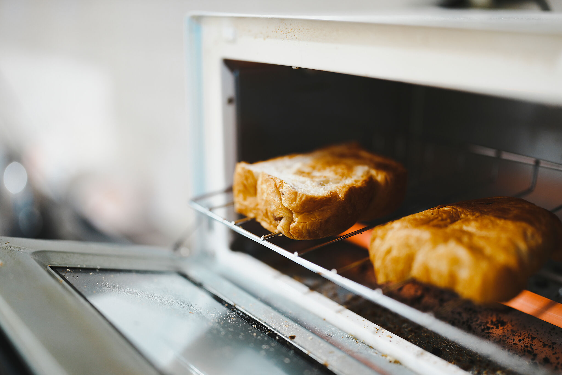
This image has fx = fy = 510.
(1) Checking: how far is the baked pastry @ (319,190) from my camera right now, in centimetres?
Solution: 37.2
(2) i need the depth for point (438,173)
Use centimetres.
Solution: 52.8
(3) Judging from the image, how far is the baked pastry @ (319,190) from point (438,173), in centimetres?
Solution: 20.7
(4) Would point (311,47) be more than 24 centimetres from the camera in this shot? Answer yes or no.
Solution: Yes
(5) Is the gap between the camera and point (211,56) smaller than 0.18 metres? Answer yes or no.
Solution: No
